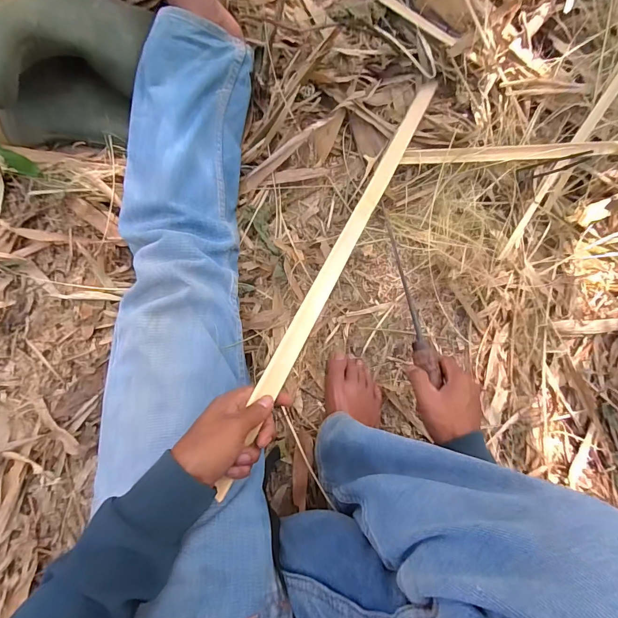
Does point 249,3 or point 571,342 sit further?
point 571,342

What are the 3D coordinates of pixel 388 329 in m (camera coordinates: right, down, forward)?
(0.129, 0.033, 0.598)

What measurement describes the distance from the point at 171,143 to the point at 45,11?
0.659 feet

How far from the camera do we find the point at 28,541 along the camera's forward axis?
1.471 feet

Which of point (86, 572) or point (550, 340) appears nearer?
point (86, 572)

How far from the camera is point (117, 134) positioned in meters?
0.529

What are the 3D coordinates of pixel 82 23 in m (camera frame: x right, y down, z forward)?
(-0.292, -0.368, 0.480)

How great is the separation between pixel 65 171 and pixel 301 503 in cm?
56.8

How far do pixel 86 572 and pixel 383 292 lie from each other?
1.605 ft

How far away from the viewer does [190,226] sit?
48.1cm

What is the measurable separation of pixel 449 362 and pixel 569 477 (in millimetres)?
407

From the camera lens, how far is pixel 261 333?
21.57 inches

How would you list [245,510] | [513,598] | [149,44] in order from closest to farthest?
[513,598] → [245,510] → [149,44]

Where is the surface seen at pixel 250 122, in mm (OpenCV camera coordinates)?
(-90, -289, 573)

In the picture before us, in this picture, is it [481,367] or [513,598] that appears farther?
[481,367]

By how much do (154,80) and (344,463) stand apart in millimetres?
563

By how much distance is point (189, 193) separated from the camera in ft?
1.609

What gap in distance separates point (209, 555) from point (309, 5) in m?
0.748

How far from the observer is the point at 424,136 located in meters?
0.612

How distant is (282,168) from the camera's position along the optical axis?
56.7 centimetres

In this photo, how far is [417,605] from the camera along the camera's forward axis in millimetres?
204

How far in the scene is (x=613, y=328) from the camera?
2.225ft

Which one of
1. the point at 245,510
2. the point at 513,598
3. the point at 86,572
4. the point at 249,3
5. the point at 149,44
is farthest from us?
the point at 249,3
